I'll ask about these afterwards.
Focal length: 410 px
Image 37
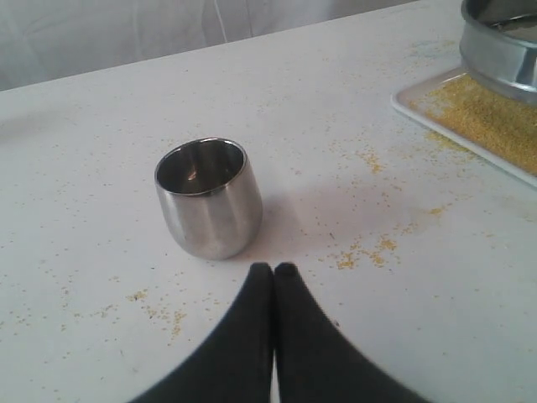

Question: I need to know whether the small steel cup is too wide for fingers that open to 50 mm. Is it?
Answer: Yes

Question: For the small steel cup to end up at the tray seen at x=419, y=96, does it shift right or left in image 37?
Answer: Right

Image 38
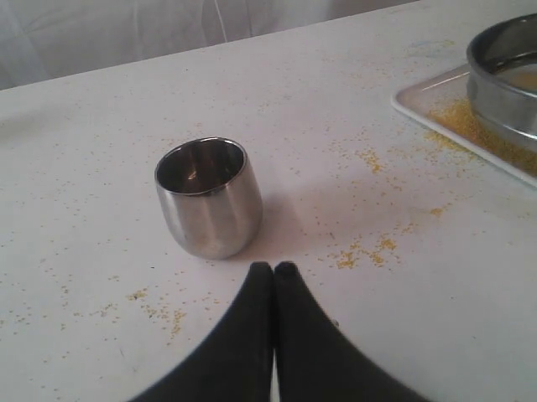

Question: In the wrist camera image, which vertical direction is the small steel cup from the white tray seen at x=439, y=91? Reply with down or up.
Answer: Down

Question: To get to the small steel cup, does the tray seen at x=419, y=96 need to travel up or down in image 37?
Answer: Down

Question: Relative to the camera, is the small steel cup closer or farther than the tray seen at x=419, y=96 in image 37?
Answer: Closer

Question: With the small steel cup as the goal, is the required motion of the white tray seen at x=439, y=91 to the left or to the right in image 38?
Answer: Left

